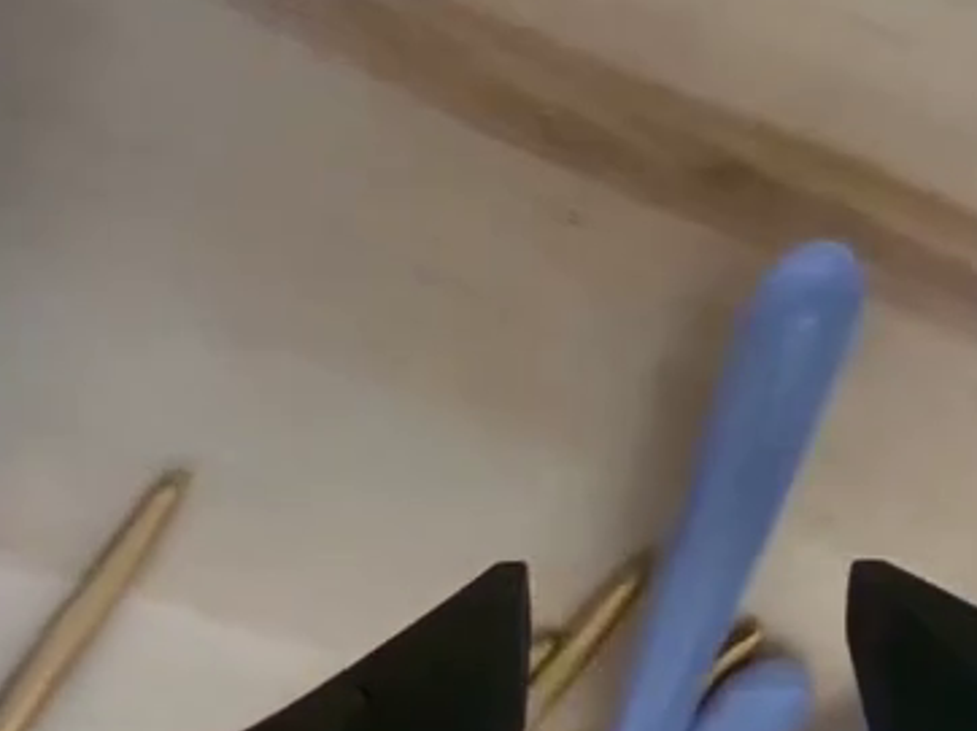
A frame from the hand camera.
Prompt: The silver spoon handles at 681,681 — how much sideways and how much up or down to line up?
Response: Left by 0.001 m, down by 0.024 m

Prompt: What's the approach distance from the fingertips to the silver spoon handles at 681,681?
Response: 0.014 m

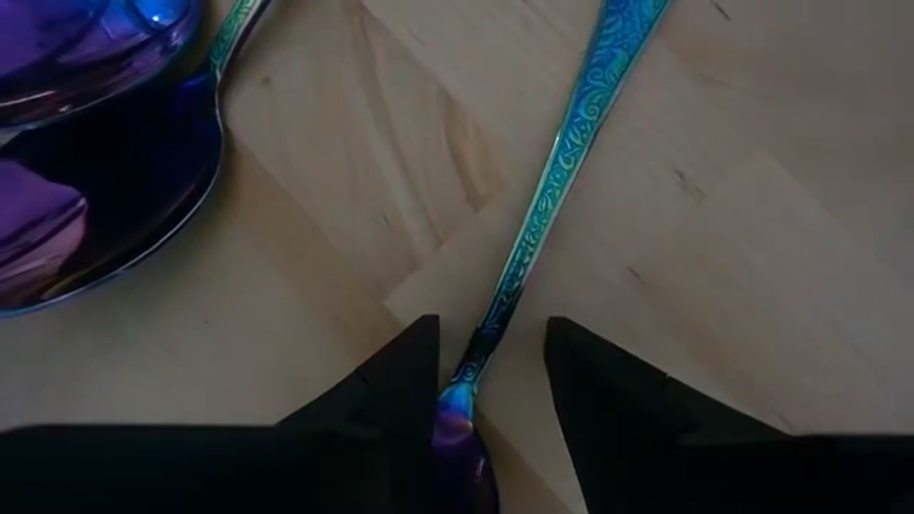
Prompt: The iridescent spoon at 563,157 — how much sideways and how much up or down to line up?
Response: Right by 0.011 m, up by 0.043 m

